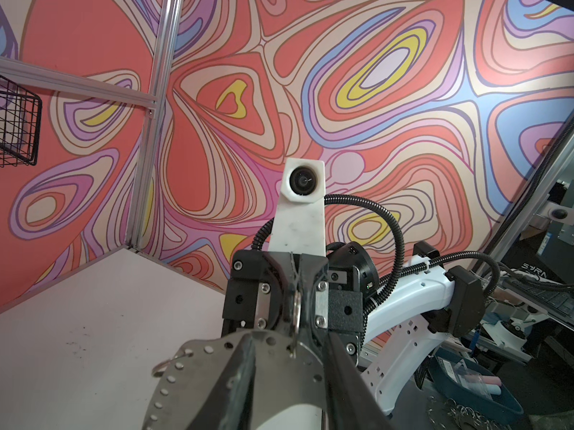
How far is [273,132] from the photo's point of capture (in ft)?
2.195

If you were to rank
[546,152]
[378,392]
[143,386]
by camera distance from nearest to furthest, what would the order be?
[378,392] → [143,386] → [546,152]

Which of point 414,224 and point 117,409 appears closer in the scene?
point 117,409

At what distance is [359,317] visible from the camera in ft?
0.586

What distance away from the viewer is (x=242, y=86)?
65.4 centimetres

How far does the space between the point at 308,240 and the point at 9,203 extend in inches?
24.94

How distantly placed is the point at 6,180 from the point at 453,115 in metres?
0.960

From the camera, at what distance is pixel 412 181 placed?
639 millimetres

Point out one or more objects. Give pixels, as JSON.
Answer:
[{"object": "band", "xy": [160, 367]}]

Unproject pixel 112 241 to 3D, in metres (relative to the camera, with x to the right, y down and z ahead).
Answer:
(-0.558, 0.080, 0.775)

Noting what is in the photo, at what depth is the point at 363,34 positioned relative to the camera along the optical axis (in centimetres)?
56.7

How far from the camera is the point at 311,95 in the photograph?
62.5 cm

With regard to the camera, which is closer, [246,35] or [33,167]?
[33,167]

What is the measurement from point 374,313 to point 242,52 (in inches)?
25.77

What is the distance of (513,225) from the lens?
606 mm

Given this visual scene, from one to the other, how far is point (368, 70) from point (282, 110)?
0.232 meters

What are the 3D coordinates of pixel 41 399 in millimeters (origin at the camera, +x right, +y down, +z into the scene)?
(-413, 290, 412)

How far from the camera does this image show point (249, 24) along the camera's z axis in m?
0.611
